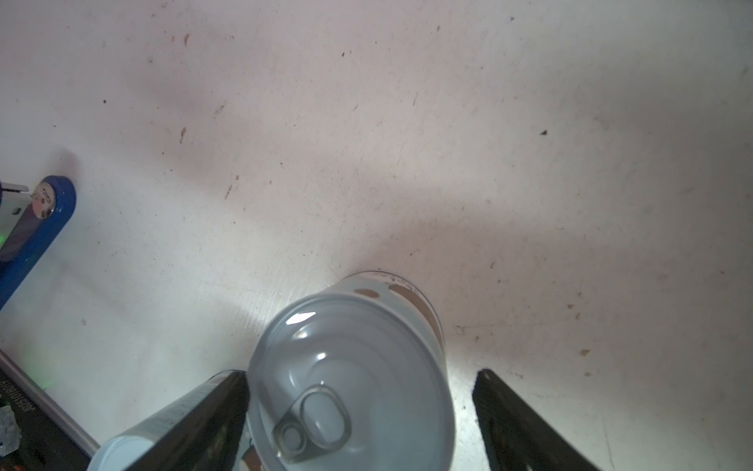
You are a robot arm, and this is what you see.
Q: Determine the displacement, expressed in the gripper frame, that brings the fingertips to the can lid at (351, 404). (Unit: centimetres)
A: 0.2 cm left, 0.6 cm down, 0.3 cm back.
